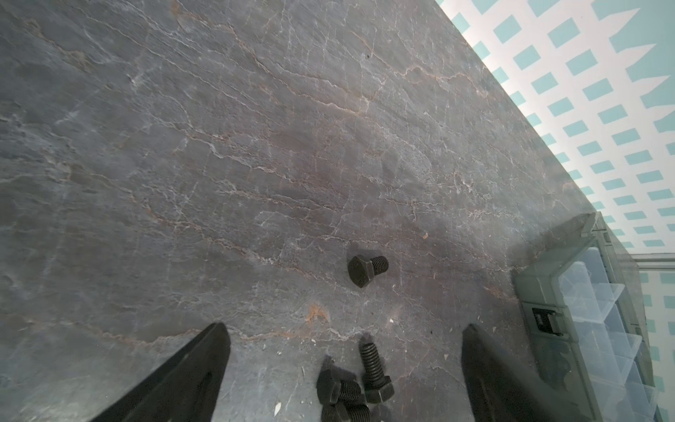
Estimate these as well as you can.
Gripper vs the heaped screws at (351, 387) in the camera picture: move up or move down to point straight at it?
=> down
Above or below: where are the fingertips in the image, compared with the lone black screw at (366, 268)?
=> below
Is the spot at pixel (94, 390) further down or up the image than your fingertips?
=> down
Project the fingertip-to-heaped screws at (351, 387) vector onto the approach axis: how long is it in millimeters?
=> 35 mm
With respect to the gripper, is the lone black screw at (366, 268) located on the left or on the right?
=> right
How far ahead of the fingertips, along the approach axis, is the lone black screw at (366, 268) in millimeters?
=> 82 mm
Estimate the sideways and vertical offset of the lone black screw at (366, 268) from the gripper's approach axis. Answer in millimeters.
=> right by 21 mm / down by 37 mm
